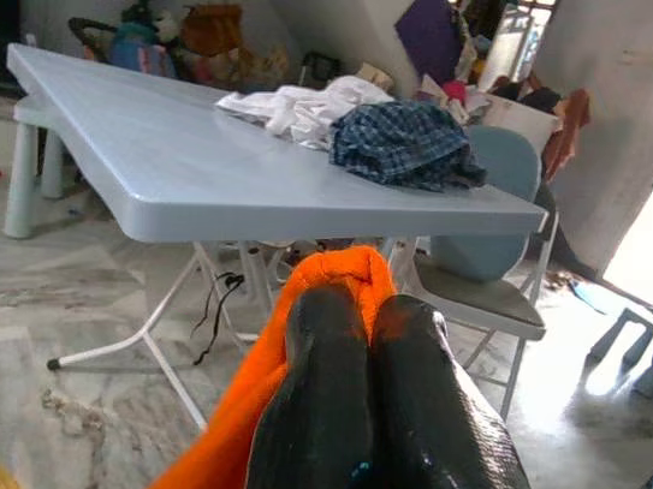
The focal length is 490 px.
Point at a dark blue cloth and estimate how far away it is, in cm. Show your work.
Location: (392, 143)
Opposite edges: (406, 185), (412, 103)
Size in the image = √((412 - 406)² + (185 - 103)²) = 82 px
Real size ≈ 12.9 cm
Distance = focal length · real size / size in the image = 490 · 12.9 / 82 = 77.1 cm
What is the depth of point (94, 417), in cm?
108.1
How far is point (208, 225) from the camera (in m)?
0.465
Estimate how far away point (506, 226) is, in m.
0.876
